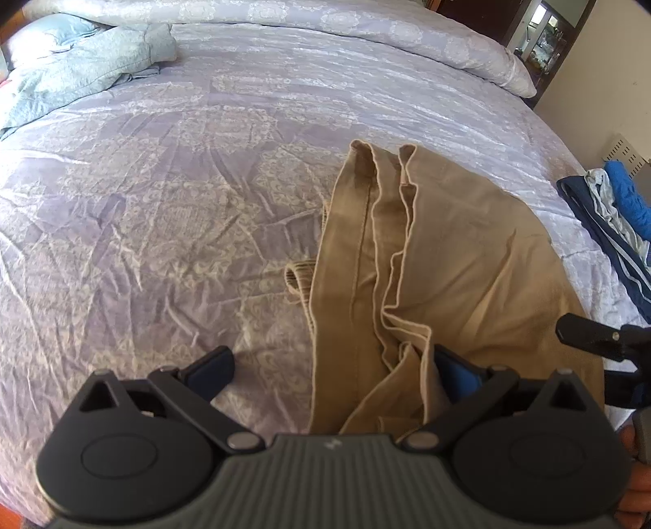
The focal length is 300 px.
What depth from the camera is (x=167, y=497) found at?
1.49 inches

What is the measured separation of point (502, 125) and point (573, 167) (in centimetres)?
27.1

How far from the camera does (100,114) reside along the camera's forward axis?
229 millimetres

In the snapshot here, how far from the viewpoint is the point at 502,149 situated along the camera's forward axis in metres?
0.431

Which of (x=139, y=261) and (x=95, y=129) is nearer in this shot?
(x=139, y=261)

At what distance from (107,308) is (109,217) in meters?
0.075

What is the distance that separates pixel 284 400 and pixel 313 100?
34.0 centimetres

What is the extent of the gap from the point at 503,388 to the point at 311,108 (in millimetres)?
344

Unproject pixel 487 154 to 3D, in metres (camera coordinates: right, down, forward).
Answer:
(0.234, -0.190, 0.390)

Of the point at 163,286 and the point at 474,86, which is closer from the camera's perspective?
the point at 163,286

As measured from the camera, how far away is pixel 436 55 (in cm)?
68.5

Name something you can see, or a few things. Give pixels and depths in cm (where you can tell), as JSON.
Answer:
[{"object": "bed", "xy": [162, 212], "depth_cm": 18.2}, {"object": "tan pants", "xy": [447, 252]}]

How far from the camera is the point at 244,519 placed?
0.036 meters

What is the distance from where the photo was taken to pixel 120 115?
0.235m

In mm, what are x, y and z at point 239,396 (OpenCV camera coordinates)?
(-44, 55, 132)

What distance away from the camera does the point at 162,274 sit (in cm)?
15.6

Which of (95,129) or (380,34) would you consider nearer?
(95,129)

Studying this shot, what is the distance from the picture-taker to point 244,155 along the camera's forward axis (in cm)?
23.7
